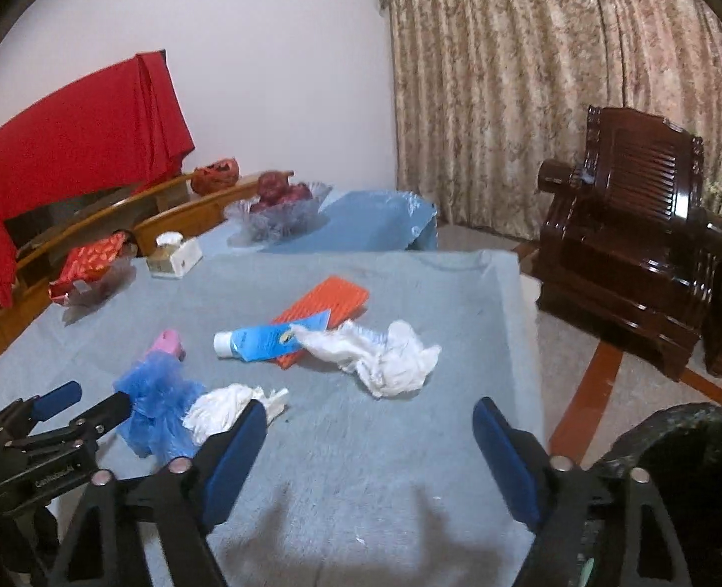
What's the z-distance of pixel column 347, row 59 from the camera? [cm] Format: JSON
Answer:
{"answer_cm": 180.9}
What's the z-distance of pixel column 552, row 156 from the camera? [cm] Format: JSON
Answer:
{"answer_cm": 153.1}
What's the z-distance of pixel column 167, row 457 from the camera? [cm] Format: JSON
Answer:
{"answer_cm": 19.2}
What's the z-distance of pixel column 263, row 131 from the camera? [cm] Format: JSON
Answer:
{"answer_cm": 163.7}
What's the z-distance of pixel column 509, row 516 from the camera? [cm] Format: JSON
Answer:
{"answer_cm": 13.5}
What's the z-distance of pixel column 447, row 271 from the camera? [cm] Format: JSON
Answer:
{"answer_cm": 40.4}
